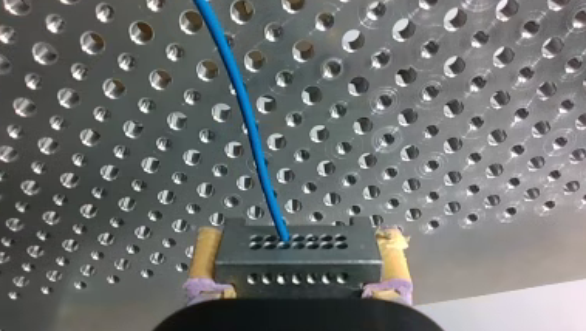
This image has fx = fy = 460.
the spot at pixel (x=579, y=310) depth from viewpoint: 12.1 inches
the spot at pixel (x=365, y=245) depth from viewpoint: 4.4 inches
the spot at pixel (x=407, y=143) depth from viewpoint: 8.5 inches
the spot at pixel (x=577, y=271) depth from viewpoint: 10.8 inches
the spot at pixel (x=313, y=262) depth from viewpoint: 4.2 inches
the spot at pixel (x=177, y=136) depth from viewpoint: 8.2 inches
